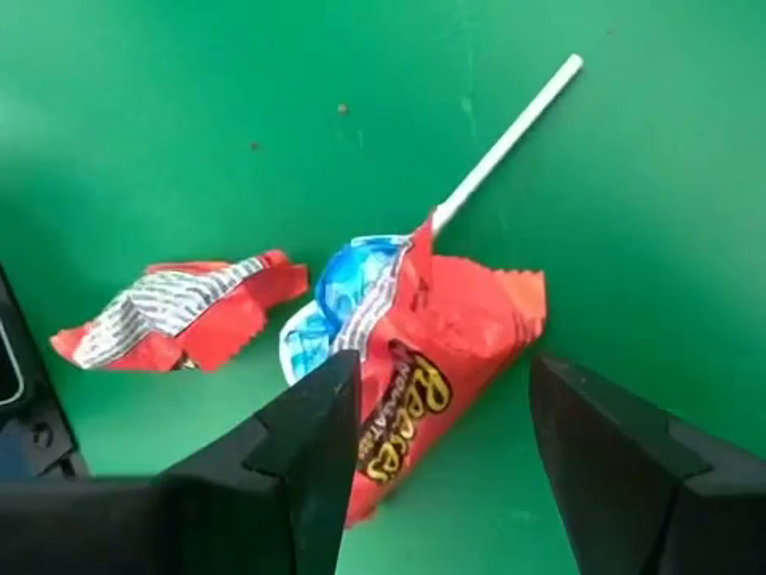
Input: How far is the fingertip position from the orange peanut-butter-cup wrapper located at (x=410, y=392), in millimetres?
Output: 12 millimetres
